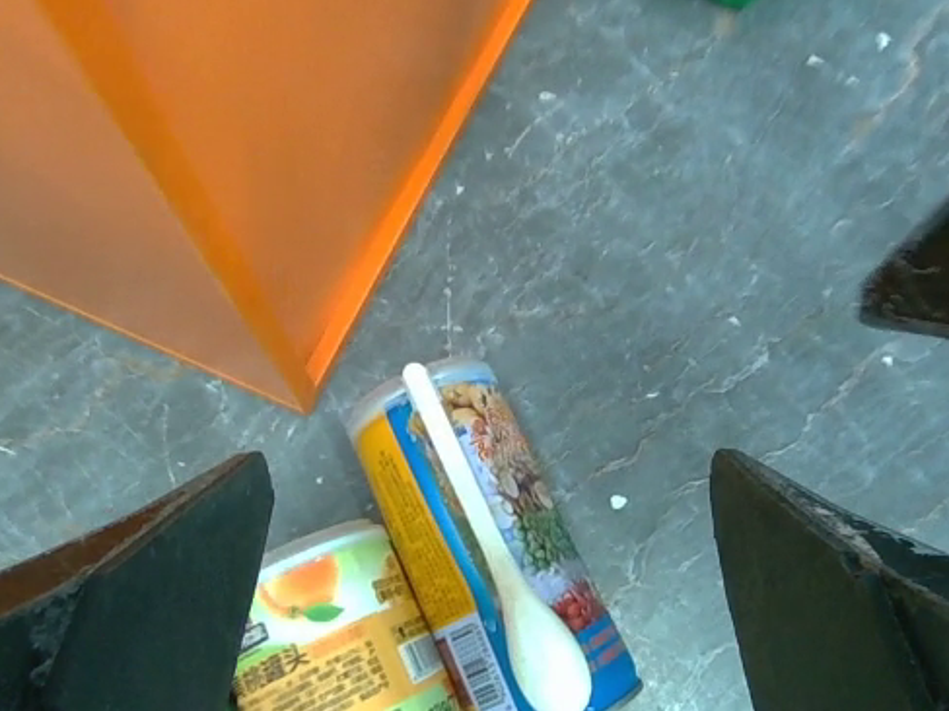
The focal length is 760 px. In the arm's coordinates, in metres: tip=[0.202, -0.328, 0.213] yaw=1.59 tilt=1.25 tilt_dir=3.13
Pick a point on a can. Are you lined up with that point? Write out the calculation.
Can: at (345, 694)
Spot straight below the gripper: (461, 560)
Gap right in the picture ≈ -0.038 m
Gap up in the picture ≈ -0.044 m
Picture right, in the arm's axes = (cos(yaw), sin(yaw)) = (cos(1.59), sin(1.59)) = (-0.019, 1.000)
Picture up, in the arm's axes = (-sin(yaw), cos(yaw)) = (-1.000, -0.019)
Move = gap right × picture right + gap up × picture up = -0.038 × (-0.019, 1.000) + (-0.044) × (-1.000, -0.019) = (0.045, -0.037) m
Goal = tip + move = (0.202, -0.328) + (0.045, -0.037) = (0.247, -0.365) m
Distance to move = √(0.045² + (-0.037)²) = 0.058 m
Lined up (within 0.02 m)? 0.058 ≥ 0.02, so no
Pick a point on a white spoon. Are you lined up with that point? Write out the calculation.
White spoon: at (549, 659)
Spot straight below the gripper: (461, 560)
Gap right in the picture ≈ 0.029 m
Gap up in the picture ≈ -0.035 m
Picture right, in the arm's axes = (cos(yaw), sin(yaw)) = (cos(1.59), sin(1.59)) = (-0.019, 1.000)
Picture up, in the arm's axes = (-sin(yaw), cos(yaw)) = (-1.000, -0.019)
Move = gap right × picture right + gap up × picture up = 0.029 × (-0.019, 1.000) + (-0.035) × (-1.000, -0.019) = (0.034, 0.030) m
Goal = tip + move = (0.202, -0.328) + (0.034, 0.030) = (0.236, -0.298) m
Distance to move = √(0.034² + 0.030²) = 0.045 m
Lined up (within 0.02 m)? 0.045 ≥ 0.02, so no
